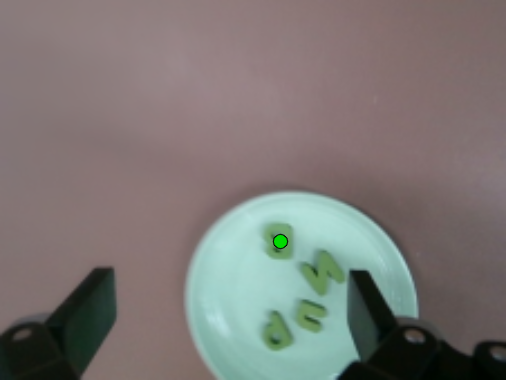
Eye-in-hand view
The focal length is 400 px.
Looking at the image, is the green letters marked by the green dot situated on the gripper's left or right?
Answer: Right
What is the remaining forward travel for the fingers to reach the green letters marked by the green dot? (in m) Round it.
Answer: 0.19 m
